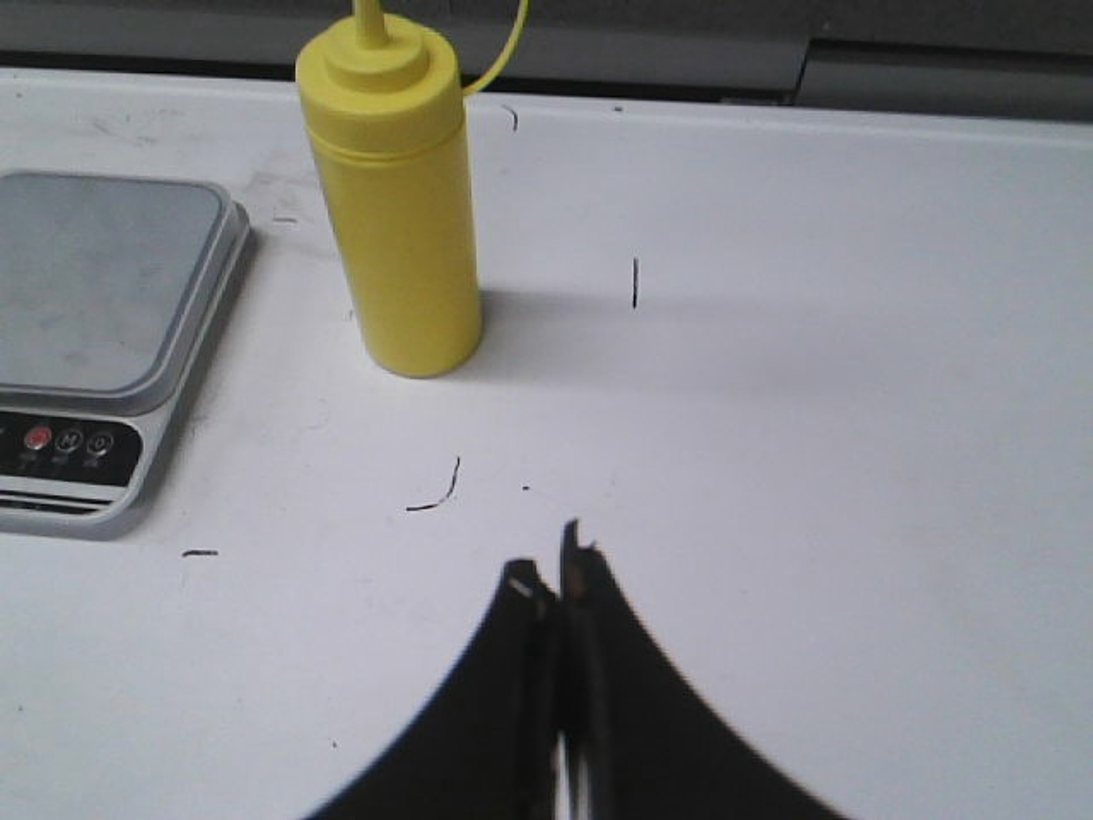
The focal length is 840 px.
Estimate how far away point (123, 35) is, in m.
0.57
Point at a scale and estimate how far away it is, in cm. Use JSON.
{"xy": [120, 265], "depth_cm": 42.6}
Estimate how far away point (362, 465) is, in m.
0.41
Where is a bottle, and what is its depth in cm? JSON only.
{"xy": [378, 77], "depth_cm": 30.3}
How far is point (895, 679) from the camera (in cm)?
35.0
